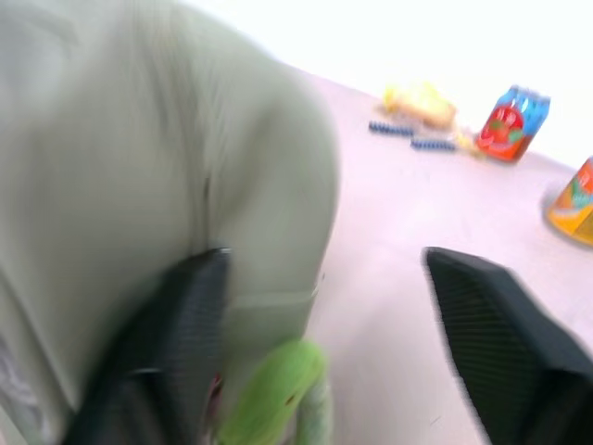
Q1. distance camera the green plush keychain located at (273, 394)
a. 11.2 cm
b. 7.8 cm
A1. a

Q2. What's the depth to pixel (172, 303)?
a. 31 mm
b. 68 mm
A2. b

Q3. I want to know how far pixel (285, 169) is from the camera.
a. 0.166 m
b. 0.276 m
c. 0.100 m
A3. c

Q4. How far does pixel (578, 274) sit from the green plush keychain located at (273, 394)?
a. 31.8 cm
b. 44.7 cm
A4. a

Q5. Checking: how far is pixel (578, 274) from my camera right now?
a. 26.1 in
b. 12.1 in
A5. b

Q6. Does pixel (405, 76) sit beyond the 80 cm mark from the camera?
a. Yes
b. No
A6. b

